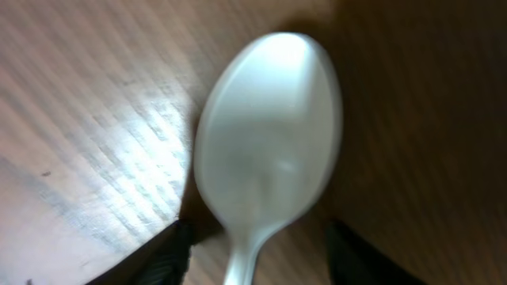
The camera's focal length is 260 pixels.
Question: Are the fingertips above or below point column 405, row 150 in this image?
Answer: below

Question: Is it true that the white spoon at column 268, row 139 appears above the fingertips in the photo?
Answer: yes

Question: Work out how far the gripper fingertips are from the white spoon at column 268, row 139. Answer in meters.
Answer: 0.04 meters

